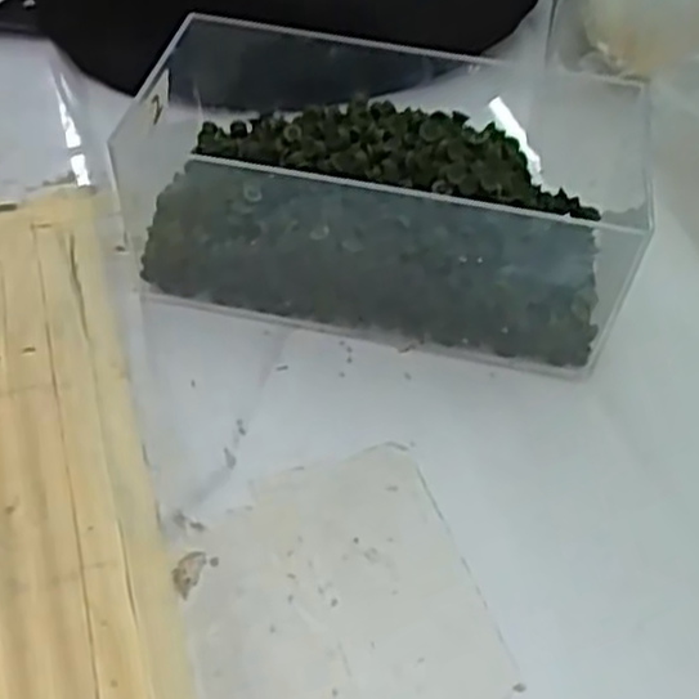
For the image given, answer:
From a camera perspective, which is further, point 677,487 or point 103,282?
point 103,282

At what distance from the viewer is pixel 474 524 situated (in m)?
0.307

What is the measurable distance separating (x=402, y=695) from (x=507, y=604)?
0.144 ft

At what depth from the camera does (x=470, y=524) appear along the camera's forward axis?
1.007 feet

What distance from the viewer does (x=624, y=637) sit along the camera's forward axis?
0.932ft

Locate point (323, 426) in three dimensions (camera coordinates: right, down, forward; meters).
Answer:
(-0.009, 0.026, 0.328)

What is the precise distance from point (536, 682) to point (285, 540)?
0.084 metres

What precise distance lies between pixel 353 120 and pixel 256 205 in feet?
0.159

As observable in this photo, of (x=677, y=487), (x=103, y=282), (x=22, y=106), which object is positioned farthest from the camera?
(x=22, y=106)

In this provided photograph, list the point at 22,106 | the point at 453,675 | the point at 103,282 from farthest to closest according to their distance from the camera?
the point at 22,106
the point at 103,282
the point at 453,675

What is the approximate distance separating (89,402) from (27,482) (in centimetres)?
3.9

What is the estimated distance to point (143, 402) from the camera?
332mm

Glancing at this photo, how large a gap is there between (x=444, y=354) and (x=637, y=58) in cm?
19.2

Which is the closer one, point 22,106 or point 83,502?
point 83,502

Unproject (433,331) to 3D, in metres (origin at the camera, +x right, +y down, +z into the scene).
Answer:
(0.031, -0.007, 0.351)

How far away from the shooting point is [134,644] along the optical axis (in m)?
0.269

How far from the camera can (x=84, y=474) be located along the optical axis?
303 mm

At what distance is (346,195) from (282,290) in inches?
1.63

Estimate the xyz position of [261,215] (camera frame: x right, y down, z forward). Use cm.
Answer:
(-3.2, -4.8, 34.3)

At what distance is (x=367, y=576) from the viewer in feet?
0.960

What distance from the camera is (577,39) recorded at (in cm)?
47.1

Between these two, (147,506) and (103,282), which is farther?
(103,282)

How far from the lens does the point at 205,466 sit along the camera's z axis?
12.36 inches
